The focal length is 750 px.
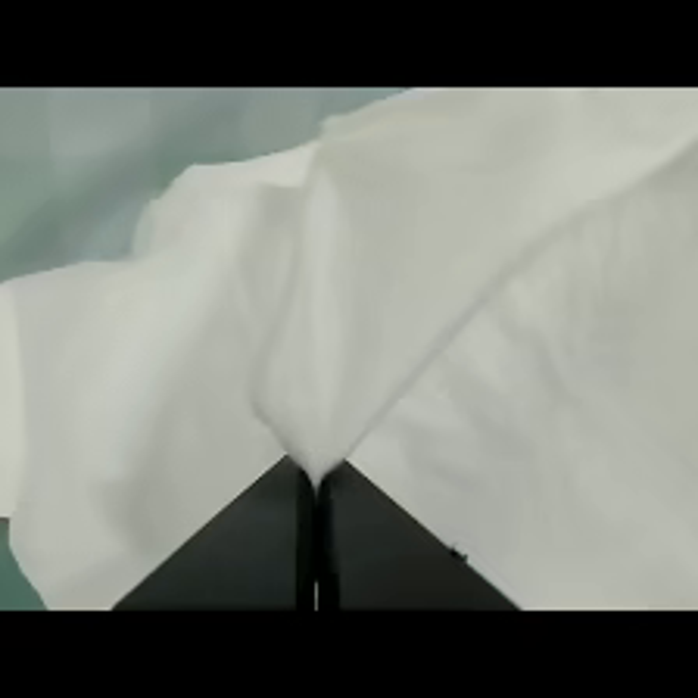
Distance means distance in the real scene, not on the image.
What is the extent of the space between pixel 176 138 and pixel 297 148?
0.166 ft

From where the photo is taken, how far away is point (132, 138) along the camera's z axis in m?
0.295

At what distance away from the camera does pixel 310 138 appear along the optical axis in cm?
33.1

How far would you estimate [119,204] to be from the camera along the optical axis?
0.294 meters

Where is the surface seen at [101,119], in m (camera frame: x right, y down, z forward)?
(-0.086, -0.093, 0.289)

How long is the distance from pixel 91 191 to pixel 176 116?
0.047m

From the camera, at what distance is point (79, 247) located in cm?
28.7

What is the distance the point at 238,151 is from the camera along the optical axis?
0.316 m

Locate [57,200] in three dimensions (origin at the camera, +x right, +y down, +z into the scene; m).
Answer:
(-0.101, -0.061, 0.283)

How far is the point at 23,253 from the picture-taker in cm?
27.7

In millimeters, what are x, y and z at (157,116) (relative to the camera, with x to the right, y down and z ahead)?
(-67, -98, 299)

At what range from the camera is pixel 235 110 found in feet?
1.034

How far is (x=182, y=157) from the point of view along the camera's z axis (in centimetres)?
30.5

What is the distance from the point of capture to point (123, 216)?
295 mm
